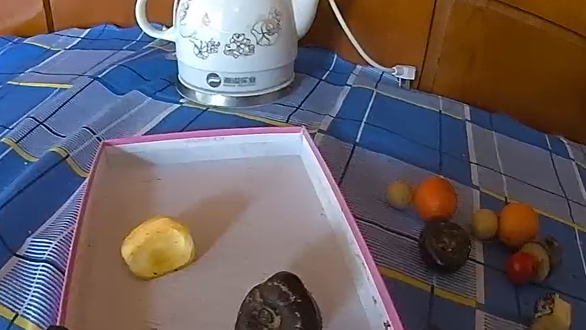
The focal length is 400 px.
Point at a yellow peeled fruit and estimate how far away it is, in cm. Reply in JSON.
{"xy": [158, 246], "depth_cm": 25.7}
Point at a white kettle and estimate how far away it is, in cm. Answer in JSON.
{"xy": [237, 30], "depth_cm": 39.5}
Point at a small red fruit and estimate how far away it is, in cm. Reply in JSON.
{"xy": [521, 267], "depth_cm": 25.6}
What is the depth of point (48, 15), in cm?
72.5
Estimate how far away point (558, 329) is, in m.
0.207
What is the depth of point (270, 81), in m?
0.447
